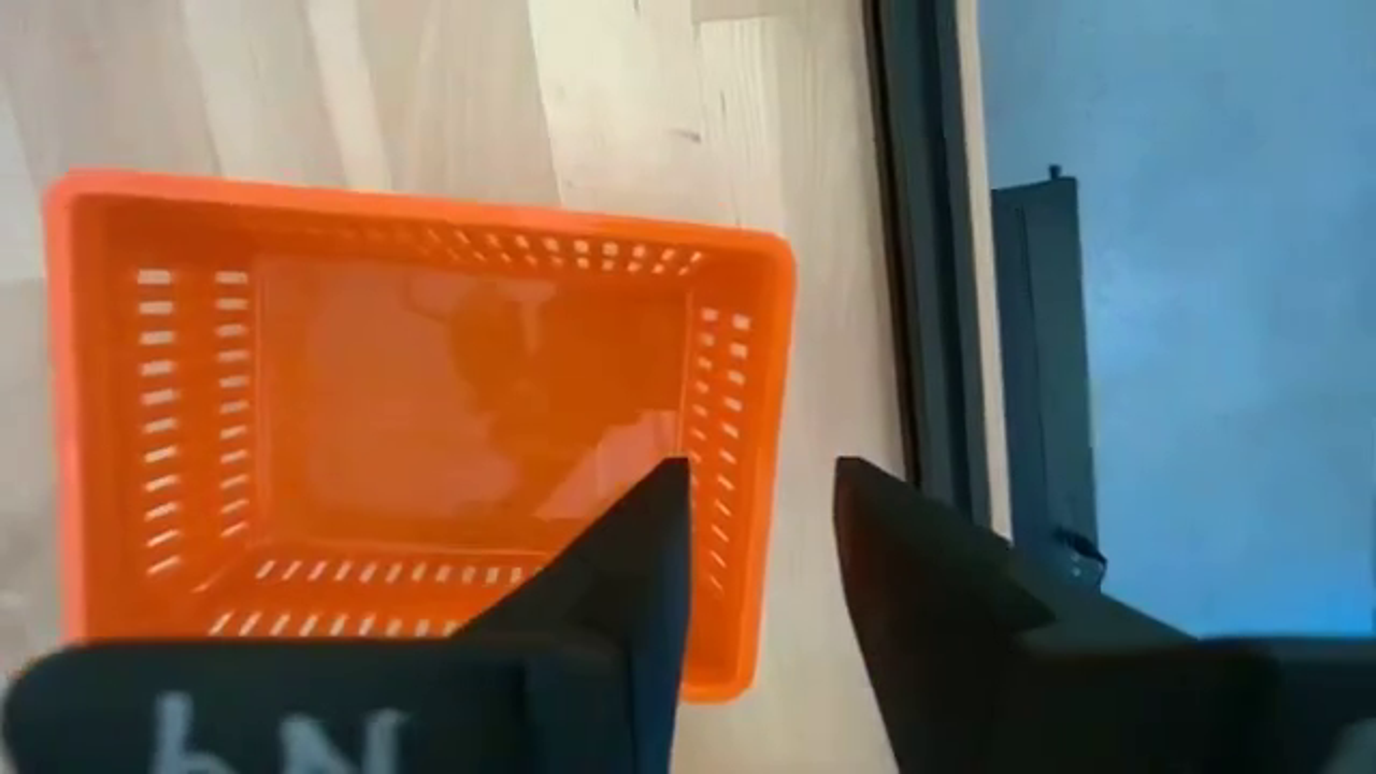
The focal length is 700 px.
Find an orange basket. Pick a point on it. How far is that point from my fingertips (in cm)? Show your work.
Where the fingertips would meet: at (753, 507), depth ≈ 10.9 cm
Orange basket: at (409, 431), depth ≈ 20.4 cm
Ahead = object depth − fingertip depth = 20.4 − 10.9 = 9.5 cm
Right of the fingertips ≈ -9.1 cm
Down from the fingertips ≈ -0.6 cm
Total distance = √(ahead² + right² + down²) = √(9.5² + (-9.1)² + (-0.6)²) = 13.2 cm
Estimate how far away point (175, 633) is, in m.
0.16
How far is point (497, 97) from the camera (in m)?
0.20
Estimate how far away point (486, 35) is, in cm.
19.4
